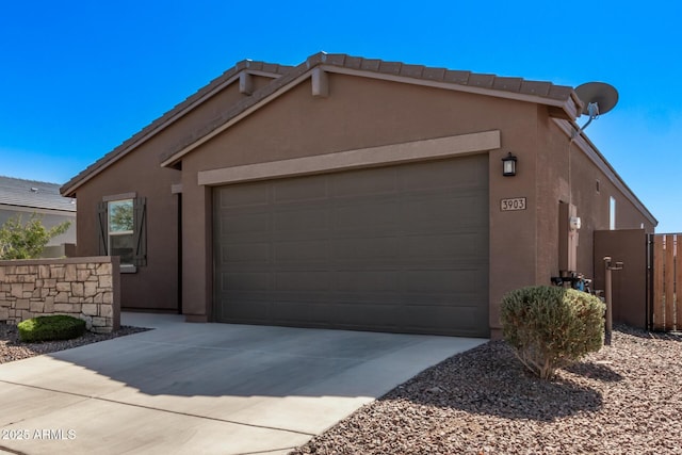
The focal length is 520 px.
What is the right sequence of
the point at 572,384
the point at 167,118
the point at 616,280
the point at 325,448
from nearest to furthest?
1. the point at 325,448
2. the point at 572,384
3. the point at 616,280
4. the point at 167,118

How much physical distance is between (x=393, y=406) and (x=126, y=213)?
11004mm

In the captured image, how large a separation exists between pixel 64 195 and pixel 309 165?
31.1ft

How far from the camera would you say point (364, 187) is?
8.81 meters

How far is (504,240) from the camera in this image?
7430mm

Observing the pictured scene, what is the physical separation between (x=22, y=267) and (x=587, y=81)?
11693mm

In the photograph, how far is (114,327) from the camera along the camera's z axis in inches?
377

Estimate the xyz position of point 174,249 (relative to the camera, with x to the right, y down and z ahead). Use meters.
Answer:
(-4.03, 0.54, 12.55)

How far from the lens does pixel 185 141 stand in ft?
34.9

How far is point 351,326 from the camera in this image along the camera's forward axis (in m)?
8.90

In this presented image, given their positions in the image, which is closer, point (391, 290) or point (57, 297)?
point (391, 290)

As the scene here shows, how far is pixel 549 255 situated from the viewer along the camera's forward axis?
25.4ft

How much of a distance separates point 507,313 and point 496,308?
1.98 m

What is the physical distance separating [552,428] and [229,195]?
7688 millimetres

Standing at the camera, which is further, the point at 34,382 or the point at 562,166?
the point at 562,166

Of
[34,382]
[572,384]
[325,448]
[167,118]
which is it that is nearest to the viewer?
[325,448]

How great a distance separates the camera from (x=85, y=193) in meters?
14.5

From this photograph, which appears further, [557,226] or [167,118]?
[167,118]

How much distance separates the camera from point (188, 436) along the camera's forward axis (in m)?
4.36

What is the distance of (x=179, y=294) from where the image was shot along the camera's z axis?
12.4 meters

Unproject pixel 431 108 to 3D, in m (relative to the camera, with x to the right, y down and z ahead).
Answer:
(1.40, -1.85, 8.08)

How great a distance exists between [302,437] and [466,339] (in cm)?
408

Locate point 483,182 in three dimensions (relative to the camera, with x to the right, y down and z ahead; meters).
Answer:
(2.13, -0.67, 7.78)
